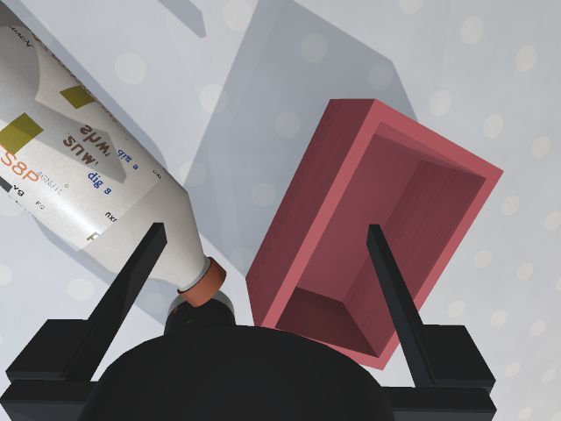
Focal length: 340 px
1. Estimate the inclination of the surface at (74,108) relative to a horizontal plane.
55 degrees
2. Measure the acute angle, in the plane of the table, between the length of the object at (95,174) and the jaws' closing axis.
52 degrees
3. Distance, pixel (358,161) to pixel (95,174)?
0.13 meters
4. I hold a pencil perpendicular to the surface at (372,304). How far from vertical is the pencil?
90 degrees
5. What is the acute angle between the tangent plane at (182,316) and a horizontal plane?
90 degrees
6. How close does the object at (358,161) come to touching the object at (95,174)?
0.02 meters
